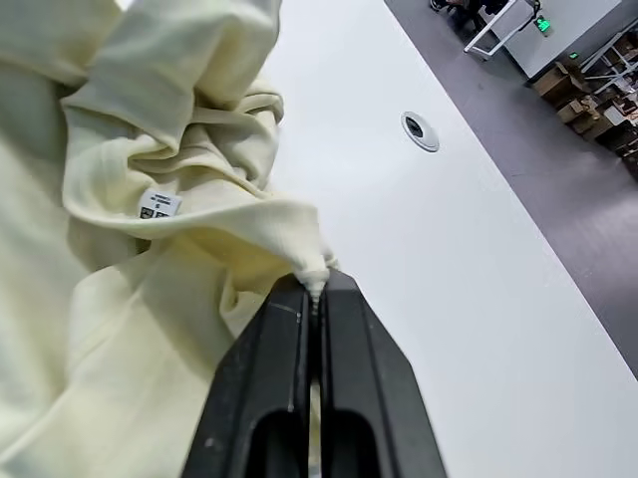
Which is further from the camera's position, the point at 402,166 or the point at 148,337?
the point at 402,166

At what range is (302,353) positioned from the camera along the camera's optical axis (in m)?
0.065

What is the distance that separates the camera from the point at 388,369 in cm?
6.2

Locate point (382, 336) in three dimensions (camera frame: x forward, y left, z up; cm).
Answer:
(6.8, -1.4, -1.8)

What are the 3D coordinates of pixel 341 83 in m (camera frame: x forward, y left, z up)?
(0.307, -0.023, 0.175)

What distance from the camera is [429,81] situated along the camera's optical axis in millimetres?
437

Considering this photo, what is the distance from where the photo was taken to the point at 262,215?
9.1 centimetres

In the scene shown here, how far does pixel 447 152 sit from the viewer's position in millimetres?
364

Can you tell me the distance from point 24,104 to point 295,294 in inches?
6.20

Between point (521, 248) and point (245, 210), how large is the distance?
37.0cm

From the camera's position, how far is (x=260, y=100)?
19.6 cm

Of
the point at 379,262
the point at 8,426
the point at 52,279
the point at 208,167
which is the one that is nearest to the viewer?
the point at 8,426

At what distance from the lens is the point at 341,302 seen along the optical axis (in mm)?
75

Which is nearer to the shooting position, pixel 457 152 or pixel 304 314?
pixel 304 314

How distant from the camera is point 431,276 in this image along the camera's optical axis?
0.248m

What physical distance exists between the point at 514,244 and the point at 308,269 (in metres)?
0.353

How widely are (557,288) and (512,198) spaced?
127 millimetres

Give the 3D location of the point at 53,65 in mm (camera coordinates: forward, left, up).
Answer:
(132, 118, 85)

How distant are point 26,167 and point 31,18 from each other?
6.2cm

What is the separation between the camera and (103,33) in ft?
0.434

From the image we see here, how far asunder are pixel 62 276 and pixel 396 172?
259 mm

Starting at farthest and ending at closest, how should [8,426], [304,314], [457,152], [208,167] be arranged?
[457,152]
[208,167]
[8,426]
[304,314]

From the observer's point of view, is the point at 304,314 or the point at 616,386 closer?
the point at 304,314
